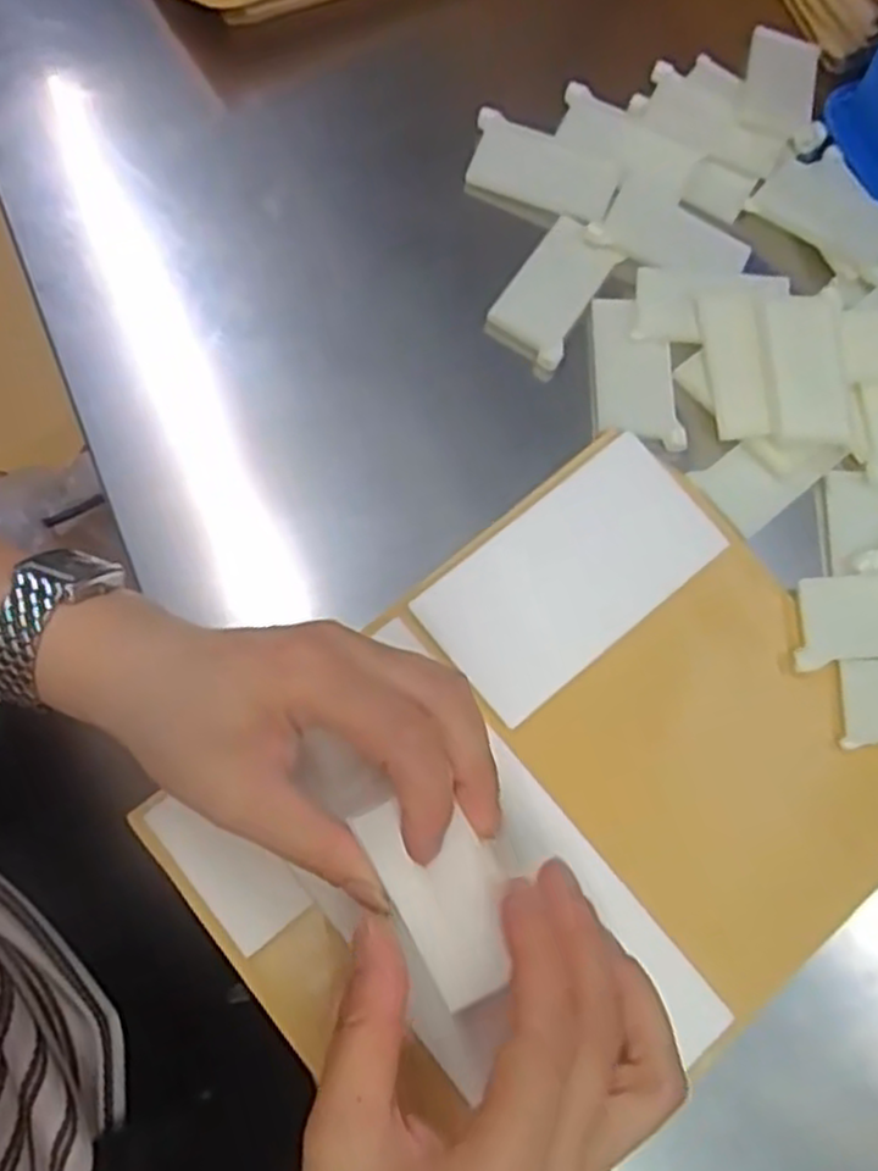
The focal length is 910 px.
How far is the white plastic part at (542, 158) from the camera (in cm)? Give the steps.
Endpoints: (476, 147), (613, 195)
Real size: about 7.3 cm
Size in pixels = sqrt((613 - 476)^2 + (195 - 147)^2) = 145 px
Depth = focal length * real size / size in pixels = 910 * 7.3 / 145 = 45.8 cm
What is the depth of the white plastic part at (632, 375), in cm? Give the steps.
Endpoints: (632, 300), (640, 438)
Real size: about 6.6 cm
Size in pixels = sqrt((640 - 632)^2 + (438 - 300)^2) = 138 px
Depth = focal length * real size / size in pixels = 910 * 6.6 / 138 = 43.5 cm
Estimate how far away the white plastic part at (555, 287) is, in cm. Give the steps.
Endpoints: (588, 226), (502, 342)
Real size: about 7.0 cm
Size in pixels = sqrt((588 - 502)^2 + (342 - 226)^2) = 144 px
Depth = focal length * real size / size in pixels = 910 * 7.0 / 144 = 44.2 cm
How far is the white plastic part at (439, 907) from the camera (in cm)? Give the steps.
Endpoints: (386, 800), (493, 995)
Real size: about 7.3 cm
Size in pixels = sqrt((493 - 386)^2 + (995 - 800)^2) = 222 px
Depth = focal length * real size / size in pixels = 910 * 7.3 / 222 = 29.9 cm
